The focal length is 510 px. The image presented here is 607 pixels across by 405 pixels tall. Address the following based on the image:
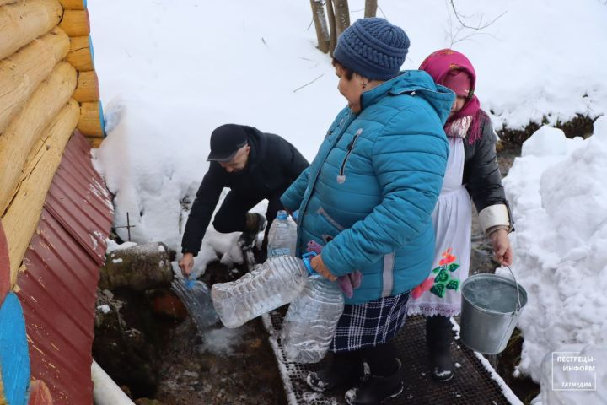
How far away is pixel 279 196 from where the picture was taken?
380 centimetres

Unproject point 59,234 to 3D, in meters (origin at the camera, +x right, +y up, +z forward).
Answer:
(-1.27, -0.16, 2.65)

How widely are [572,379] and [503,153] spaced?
4965mm

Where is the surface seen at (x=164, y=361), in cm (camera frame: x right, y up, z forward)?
(-107, -123, 394)

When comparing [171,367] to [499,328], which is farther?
[171,367]

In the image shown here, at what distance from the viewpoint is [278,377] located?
3682 mm

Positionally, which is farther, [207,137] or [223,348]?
[207,137]

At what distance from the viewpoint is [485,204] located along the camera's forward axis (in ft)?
9.18

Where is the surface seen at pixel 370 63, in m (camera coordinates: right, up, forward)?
(0.28, 0.58, 2.12)

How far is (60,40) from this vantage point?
144 inches

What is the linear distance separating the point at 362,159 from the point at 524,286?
2.92 metres

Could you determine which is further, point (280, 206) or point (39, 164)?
point (280, 206)

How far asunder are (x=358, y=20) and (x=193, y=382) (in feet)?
9.33

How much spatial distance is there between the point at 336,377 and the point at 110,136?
2.79 meters

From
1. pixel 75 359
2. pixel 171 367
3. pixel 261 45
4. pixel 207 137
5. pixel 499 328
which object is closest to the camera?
pixel 75 359

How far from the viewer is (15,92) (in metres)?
2.23

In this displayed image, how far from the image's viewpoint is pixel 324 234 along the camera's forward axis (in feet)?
7.79

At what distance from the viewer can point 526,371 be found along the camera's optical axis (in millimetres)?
4055

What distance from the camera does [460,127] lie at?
2.62m

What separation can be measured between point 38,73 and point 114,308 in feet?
5.54

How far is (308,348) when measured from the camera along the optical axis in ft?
8.80

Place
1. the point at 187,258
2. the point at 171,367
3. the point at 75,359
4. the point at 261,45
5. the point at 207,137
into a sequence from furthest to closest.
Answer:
the point at 261,45
the point at 207,137
the point at 171,367
the point at 187,258
the point at 75,359

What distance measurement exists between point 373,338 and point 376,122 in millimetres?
1214
